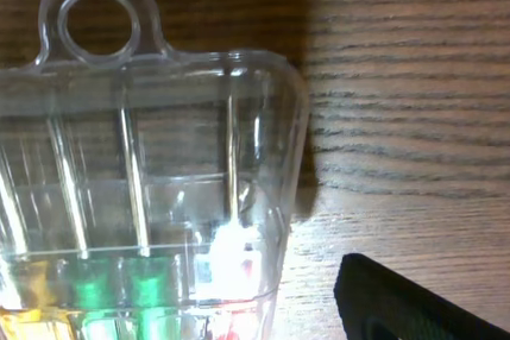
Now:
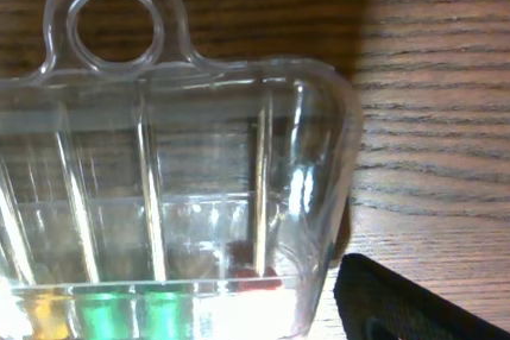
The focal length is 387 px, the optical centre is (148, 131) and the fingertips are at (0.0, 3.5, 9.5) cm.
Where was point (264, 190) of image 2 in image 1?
[234, 171]
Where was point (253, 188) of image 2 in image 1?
[226, 169]
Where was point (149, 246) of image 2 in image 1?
[133, 225]
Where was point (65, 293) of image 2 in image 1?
[58, 262]
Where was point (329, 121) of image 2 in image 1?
[286, 107]
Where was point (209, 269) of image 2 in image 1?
[188, 242]
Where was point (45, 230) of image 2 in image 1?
[39, 211]
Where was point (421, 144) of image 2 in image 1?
[372, 128]
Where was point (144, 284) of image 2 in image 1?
[129, 249]
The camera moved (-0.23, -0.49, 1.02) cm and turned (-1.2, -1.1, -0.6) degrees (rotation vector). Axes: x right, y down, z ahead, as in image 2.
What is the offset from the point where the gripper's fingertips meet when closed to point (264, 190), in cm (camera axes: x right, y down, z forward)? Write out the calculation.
In image 1: (234, 171)
Lens distortion: small
With the camera's turn undone = (234, 171) rotated by (1.2, 1.1, 0.6) degrees = (241, 164)
Parallax in y = 164 - 190 = -26 px
Pixels from centre = 164 - 131 = 33 px
Depth = (focal length * move down - pixels from centre * move ahead) / parallax = (387 * (-0.49) - 33 * 1.02) / (-26) = (-189.63 - 33.66) / (-26) = -223.29 / (-26) = 8.6 cm
Right of the camera = (x - centre x) * depth / focal length = (264 - 148) * 8.6 / 387 = 2.6 cm
Down from the camera = (y - centre y) * depth / focal length = (190 - 131) * 8.6 / 387 = 1.3 cm
Offset = (right, down, depth) - fingertips = (2.6, 1.3, 8.6) - (0.0, 3.5, 9.5) = (2.6, -2.2, -0.9) cm
Would the fingertips close on that exact spot? no
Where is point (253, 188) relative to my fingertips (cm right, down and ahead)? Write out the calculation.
In image 1: (226, 169)
Lens distortion: small
With the camera's turn undone = (226, 169) rotated by (1.2, 1.1, 0.6) degrees = (233, 162)
Parallax in y = 162 - 188 = -26 px
Pixels from centre = 162 - 131 = 31 px
Depth = (focal length * move down - pixels from centre * move ahead) / parallax = (387 * (-0.49) - 31 * 1.02) / (-26) = (-189.63 - 31.62) / (-26) = -221.25 / (-26) = 8.5 cm
Right of the camera = (x - centre x) * depth / focal length = (253 - 148) * 8.5 / 387 = 2.3 cm
Down from the camera = (y - centre y) * depth / focal length = (188 - 131) * 8.5 / 387 = 1.3 cm
Offset = (right, down, depth) - fingertips = (2.3, 1.3, 8.5) - (0.0, 3.5, 9.5) = (2.3, -2.2, -1.0) cm
Would the fingertips close on that exact spot? no
